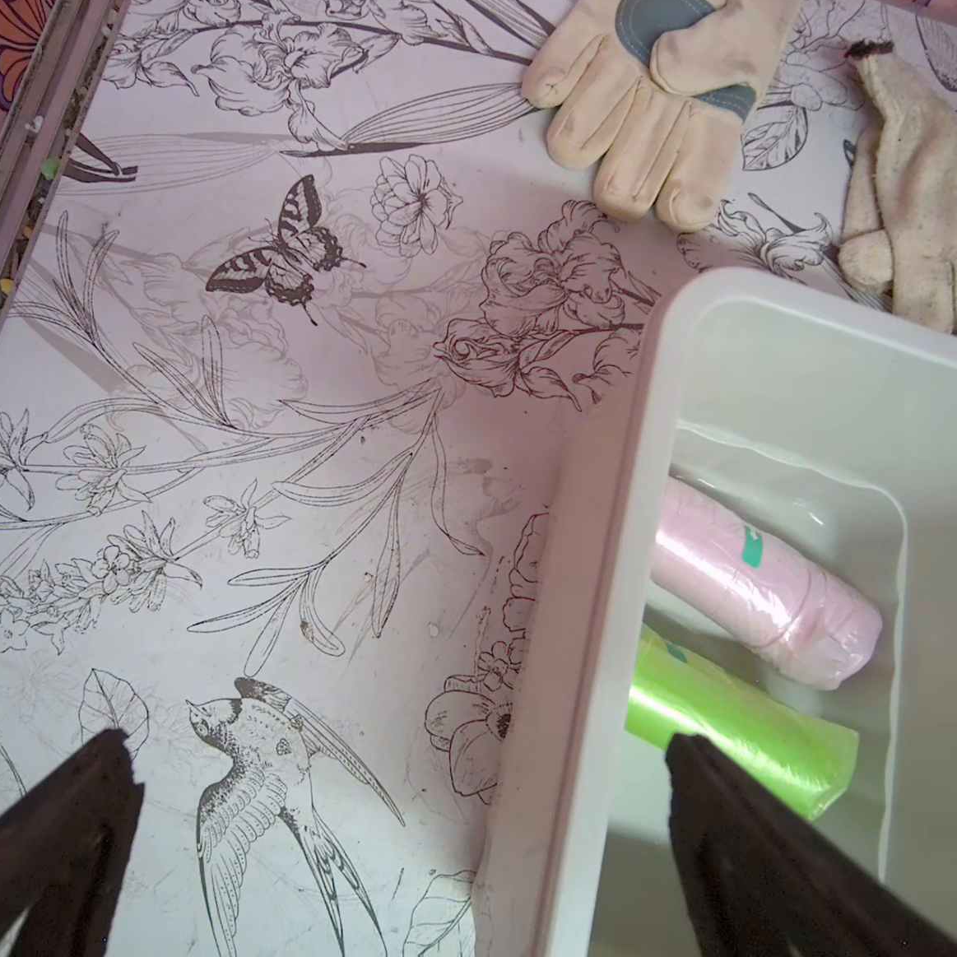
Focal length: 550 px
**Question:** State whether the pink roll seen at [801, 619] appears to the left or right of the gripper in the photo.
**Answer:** right

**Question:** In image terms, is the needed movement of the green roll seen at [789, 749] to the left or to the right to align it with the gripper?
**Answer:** left

